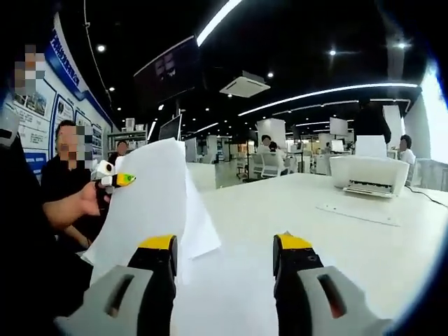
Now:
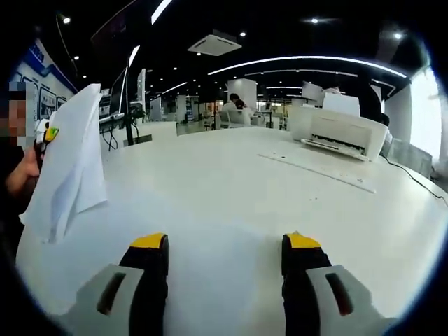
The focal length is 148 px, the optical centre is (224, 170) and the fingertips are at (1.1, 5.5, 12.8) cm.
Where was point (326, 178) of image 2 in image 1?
[365, 223]
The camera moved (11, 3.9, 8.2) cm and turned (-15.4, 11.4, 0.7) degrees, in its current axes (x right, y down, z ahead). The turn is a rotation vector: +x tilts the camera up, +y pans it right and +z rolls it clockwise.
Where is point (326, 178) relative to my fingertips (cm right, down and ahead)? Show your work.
Match in image 1: (365, 223)
Lens distortion: too large to triangulate
Depth ≈ 23.8 cm
Right of the camera ≈ 19.9 cm
Down from the camera ≈ 1.6 cm
From the fingertips = (right, down, depth) − fingertips = (19.9, 1.6, 23.8) − (1.1, 5.5, 12.8) = (18.8, -3.9, 11.0) cm
Is that point where the fingertips would close? no
